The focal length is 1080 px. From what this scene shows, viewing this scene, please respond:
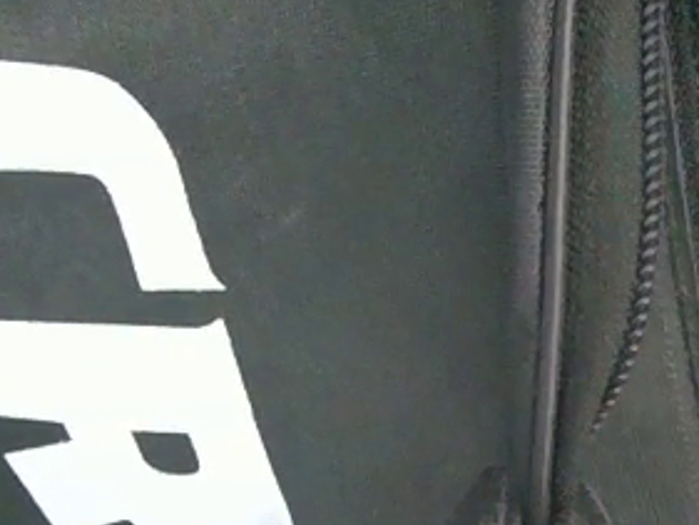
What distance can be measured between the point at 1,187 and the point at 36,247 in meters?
0.013

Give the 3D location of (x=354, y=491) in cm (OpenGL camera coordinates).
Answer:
(0.1, -5.1, -24.0)

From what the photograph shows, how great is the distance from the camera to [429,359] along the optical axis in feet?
0.765

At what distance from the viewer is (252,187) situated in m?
0.233

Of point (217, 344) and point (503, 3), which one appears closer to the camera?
point (503, 3)

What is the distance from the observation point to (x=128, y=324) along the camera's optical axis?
0.777ft

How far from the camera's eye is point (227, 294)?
0.775 ft

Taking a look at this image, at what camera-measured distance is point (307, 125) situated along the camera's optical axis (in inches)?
9.03

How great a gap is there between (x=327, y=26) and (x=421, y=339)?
6.7 cm

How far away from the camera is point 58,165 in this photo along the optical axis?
0.760 feet

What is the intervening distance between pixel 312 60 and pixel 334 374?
0.214ft

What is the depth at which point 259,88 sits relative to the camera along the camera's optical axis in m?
0.229

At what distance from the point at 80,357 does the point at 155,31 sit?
68 mm

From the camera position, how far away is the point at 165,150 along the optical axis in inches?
9.13

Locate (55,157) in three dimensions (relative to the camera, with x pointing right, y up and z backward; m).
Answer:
(-0.057, 0.020, -0.231)

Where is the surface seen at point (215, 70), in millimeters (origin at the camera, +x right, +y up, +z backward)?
(-25, 38, -229)

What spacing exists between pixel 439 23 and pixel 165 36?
5.4 cm

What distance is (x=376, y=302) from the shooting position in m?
0.233
